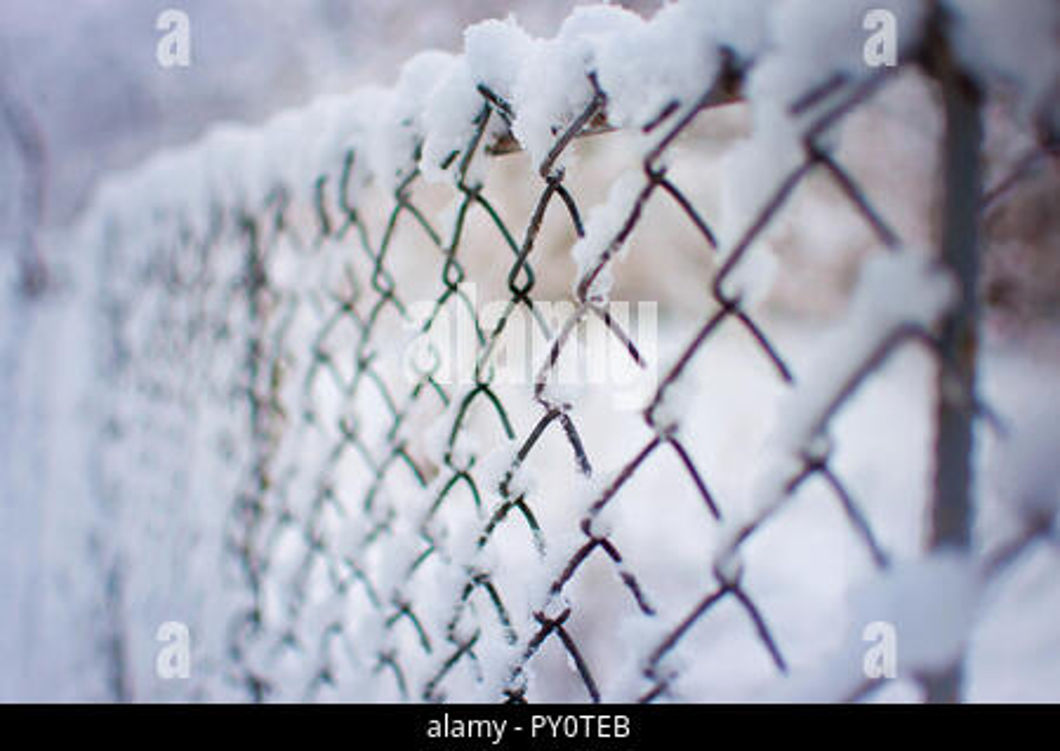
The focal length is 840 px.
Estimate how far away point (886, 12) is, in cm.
50.0
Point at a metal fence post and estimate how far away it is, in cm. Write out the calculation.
Location: (957, 326)
Opposite edges: (943, 34), (948, 698)
Apparent span = sqrt((948 - 943)**2 + (698 - 34)**2) = 664 px
True span ~ 40.0 cm
Distance = focal length * true span / apparent span = 840 * 40.0 / 664 = 50.6 cm
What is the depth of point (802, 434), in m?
0.547
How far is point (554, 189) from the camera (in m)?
0.725
